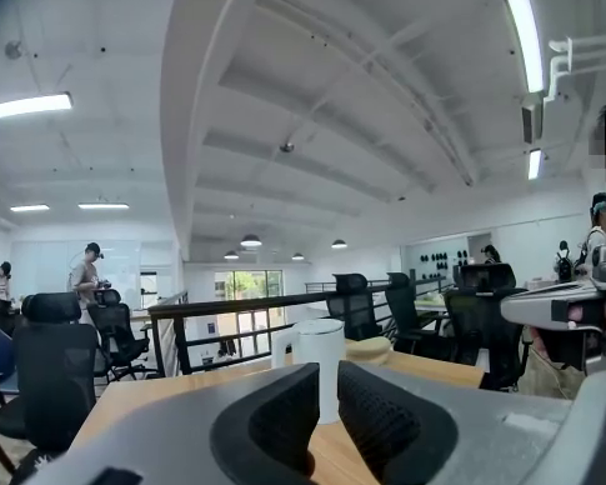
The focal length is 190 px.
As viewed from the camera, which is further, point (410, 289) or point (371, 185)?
point (371, 185)

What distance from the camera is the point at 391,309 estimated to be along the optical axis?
5.132ft

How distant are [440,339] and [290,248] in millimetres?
5693

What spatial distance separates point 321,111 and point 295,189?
9.090 ft

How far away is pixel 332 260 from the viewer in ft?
21.078

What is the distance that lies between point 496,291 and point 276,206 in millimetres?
5745

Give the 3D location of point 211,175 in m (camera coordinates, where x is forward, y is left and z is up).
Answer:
(4.452, 2.241, 1.653)

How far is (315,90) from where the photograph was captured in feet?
7.724

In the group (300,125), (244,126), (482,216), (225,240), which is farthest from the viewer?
(225,240)

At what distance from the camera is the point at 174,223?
9.776 ft

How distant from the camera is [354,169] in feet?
14.586

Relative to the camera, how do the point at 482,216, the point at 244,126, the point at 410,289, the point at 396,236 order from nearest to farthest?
the point at 410,289
the point at 244,126
the point at 482,216
the point at 396,236

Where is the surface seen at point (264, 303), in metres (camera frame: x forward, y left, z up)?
(1.328, 0.288, -0.434)

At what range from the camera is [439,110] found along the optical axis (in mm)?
2153

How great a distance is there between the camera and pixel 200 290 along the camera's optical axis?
18.851 feet

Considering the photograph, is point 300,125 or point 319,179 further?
point 319,179

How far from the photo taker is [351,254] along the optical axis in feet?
21.195

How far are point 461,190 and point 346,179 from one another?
322.3 cm

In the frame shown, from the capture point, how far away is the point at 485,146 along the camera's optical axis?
2682mm

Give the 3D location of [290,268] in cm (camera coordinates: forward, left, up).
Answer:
(650.9, 44.0, -88.0)

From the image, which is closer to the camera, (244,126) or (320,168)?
(244,126)

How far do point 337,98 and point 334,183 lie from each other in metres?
2.618

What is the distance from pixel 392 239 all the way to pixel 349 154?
3.112m
